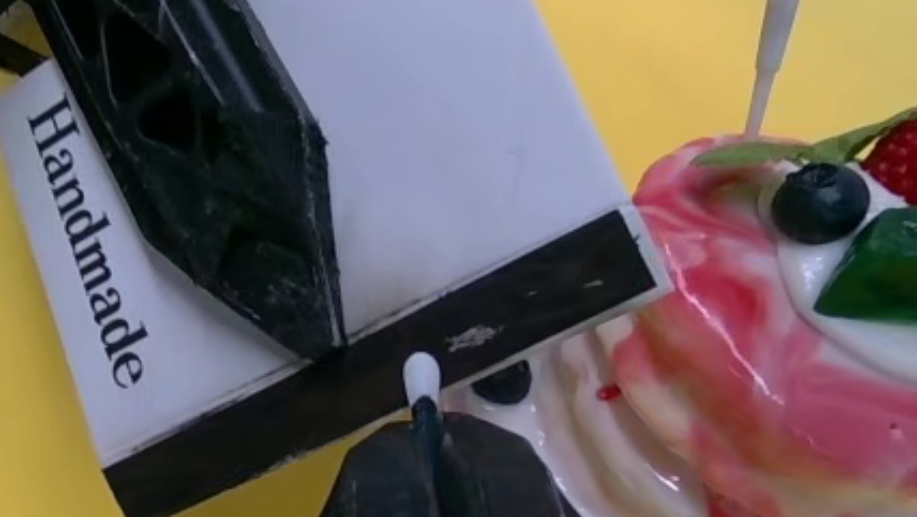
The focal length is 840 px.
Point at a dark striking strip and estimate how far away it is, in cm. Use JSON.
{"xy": [588, 273], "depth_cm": 10.6}
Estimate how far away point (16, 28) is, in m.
0.15
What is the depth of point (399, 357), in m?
0.11
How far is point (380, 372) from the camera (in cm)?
11.3
